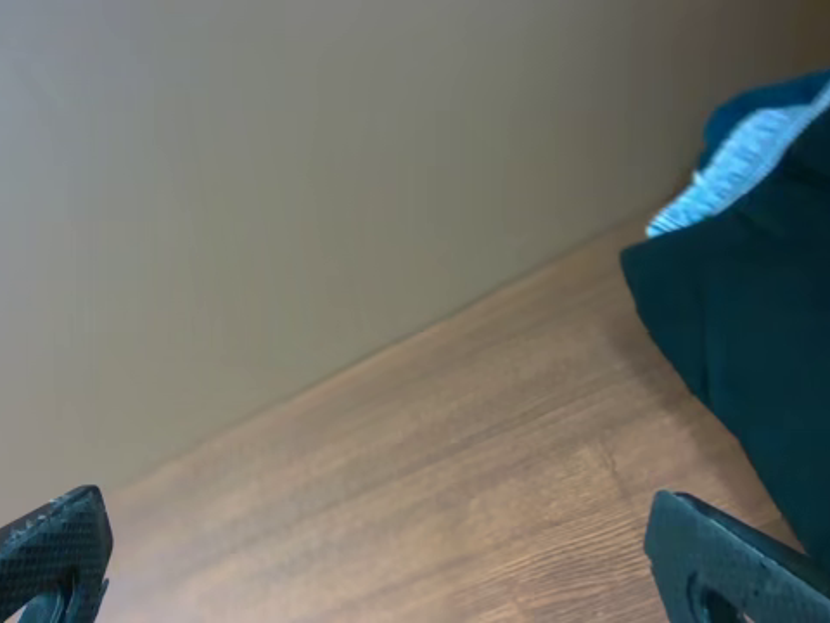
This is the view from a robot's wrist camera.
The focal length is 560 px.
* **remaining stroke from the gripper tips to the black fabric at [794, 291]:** 23.0 cm.
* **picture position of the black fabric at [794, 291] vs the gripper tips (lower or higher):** Higher.
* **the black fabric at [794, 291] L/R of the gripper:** Right.
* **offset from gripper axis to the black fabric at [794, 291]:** 23.4 cm right / 5.4 cm down.
